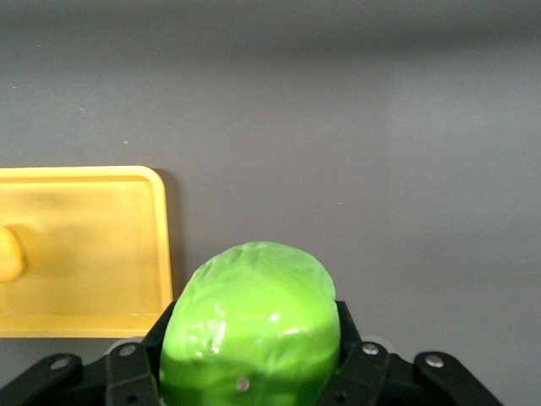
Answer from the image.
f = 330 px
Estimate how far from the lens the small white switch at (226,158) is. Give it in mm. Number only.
small white switch not found
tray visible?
yes
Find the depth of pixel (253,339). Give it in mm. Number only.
119
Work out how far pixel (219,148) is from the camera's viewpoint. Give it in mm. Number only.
486
